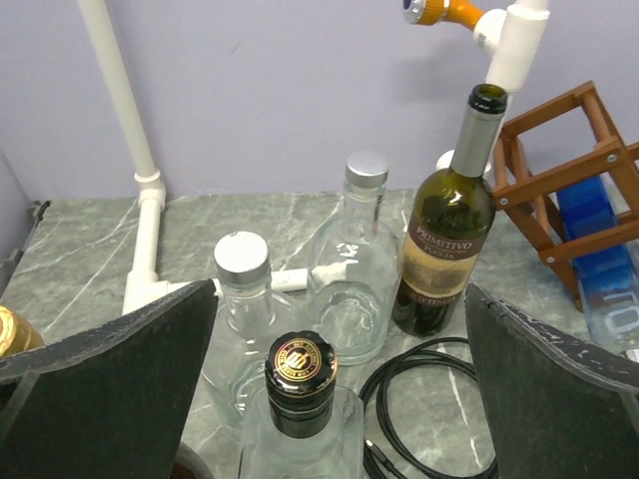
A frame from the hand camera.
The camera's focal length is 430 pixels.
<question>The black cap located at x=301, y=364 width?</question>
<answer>about 0.027 metres</answer>
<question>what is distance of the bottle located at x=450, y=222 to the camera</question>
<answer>about 0.372 metres</answer>
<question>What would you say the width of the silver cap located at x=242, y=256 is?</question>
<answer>about 0.031 metres</answer>
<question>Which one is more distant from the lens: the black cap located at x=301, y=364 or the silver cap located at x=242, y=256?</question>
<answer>the silver cap</answer>
